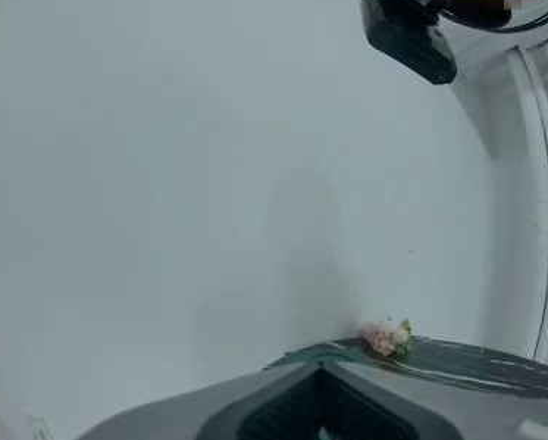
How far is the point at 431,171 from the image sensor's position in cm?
67.1

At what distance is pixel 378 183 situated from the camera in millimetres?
610

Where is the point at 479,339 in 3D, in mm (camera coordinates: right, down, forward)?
(979, 558, 687)

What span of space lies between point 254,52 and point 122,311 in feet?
2.381

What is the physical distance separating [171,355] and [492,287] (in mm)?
1320

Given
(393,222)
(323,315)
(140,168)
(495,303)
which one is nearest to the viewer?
(140,168)

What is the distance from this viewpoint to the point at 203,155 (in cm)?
51.4

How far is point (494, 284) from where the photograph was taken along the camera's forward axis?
70.9cm

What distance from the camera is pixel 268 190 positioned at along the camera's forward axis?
538 millimetres

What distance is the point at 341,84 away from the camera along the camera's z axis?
2.016 feet

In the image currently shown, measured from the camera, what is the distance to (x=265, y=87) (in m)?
0.560

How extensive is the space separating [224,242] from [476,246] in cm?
100.3

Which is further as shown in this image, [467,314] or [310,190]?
[467,314]

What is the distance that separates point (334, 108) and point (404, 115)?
0.287 metres

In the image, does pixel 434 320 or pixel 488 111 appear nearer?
pixel 434 320

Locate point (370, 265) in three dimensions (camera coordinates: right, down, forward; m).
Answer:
(0.275, 0.127, 0.580)

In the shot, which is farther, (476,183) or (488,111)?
(488,111)

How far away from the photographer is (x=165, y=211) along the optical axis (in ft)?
1.592

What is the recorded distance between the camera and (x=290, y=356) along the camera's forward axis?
494 millimetres

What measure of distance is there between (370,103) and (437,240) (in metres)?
0.521

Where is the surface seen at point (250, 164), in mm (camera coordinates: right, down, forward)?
(-57, -133, 535)

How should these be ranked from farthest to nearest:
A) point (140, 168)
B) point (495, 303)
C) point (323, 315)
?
point (495, 303) > point (323, 315) > point (140, 168)

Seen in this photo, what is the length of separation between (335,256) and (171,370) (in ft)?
1.650
